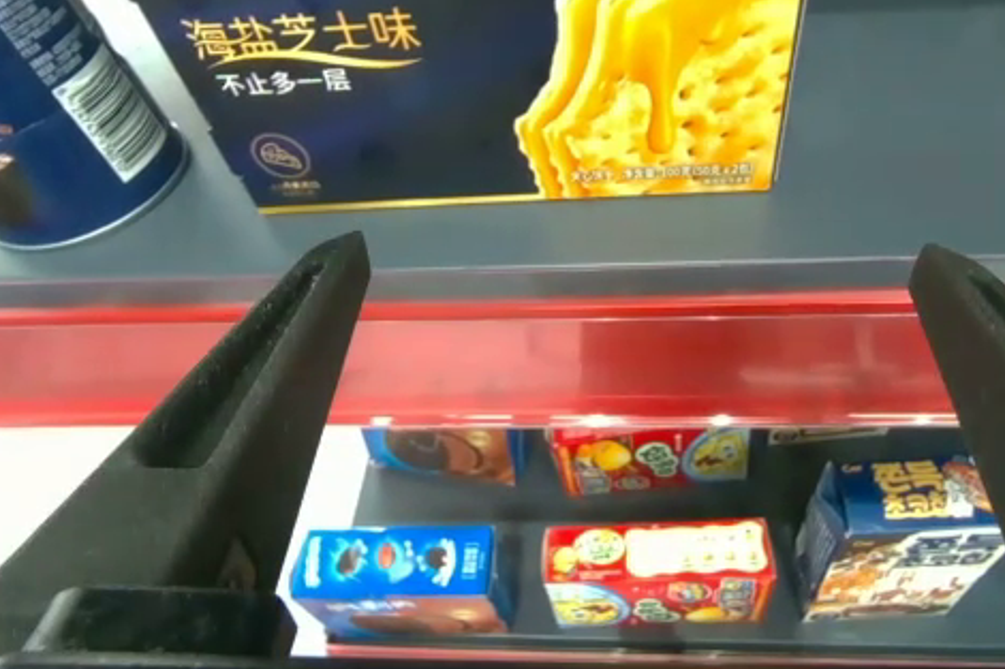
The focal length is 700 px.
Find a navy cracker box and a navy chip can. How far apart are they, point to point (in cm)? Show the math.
Navy cracker box: pixel (435, 56), depth ≈ 17.9 cm
Navy chip can: pixel (39, 135), depth ≈ 19.5 cm
Offset across the image ≈ 11.8 cm
Depth offset = 19.5 - 17.9 = 1.6 cm
Straight-line distance = √(offset across the image² + depth offset²) = √(11.8² + 1.6²) = 11.9 cm
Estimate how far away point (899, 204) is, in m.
0.20
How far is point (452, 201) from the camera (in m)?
0.22
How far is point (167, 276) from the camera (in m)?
0.21
